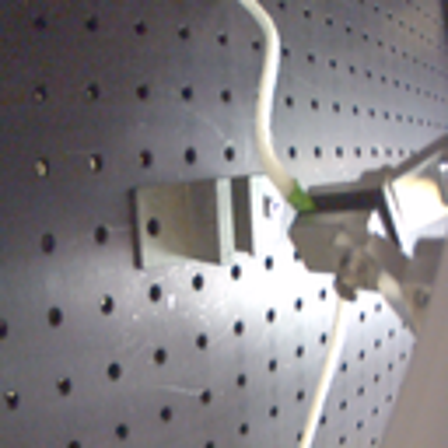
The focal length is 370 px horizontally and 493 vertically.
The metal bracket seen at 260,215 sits 181 mm from the camera.
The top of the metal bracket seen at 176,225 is 29 mm above the work surface.
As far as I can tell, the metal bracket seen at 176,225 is 183 mm from the camera.
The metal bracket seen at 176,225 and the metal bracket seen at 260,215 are 42 mm apart.
